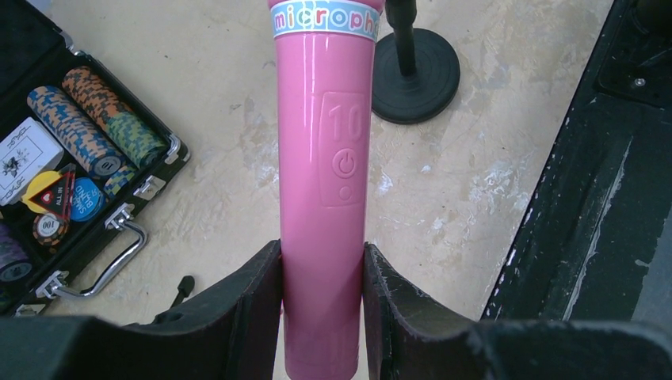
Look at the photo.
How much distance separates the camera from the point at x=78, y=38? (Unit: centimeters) Roughly 47.2cm.
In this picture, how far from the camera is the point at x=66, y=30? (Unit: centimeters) About 47.8cm.
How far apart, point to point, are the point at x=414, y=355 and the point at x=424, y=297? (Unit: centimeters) Approximately 4.3cm.
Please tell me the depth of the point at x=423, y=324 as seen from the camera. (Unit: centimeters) It's roughly 6.6cm from the lens.
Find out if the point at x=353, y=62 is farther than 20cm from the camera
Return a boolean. false
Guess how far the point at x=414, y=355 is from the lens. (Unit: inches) I'd say 1.8in.
